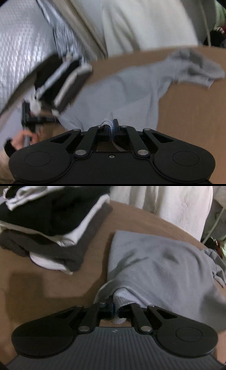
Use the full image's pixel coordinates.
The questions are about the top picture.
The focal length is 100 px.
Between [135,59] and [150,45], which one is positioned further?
[150,45]

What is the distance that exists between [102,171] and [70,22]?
139.7 centimetres

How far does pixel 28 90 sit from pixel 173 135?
1260mm

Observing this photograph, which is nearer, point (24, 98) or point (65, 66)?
point (65, 66)

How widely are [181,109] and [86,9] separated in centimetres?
159.7

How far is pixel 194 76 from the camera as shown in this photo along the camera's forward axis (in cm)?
24.0

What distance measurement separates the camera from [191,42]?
1.544 ft

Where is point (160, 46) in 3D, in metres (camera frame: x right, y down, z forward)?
(0.344, -0.356, 0.624)

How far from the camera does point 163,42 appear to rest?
0.596m

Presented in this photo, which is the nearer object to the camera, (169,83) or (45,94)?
(169,83)

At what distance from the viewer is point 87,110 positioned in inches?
14.75

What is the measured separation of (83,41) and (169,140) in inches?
52.10

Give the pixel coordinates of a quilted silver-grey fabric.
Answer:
(21, 49)

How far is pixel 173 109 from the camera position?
22.3 cm

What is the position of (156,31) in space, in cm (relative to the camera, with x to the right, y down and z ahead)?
(31.6, -45.4, 57.6)

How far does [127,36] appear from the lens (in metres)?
0.737

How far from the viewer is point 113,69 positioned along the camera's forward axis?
55.7 cm

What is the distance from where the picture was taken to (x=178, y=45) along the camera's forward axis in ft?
1.770
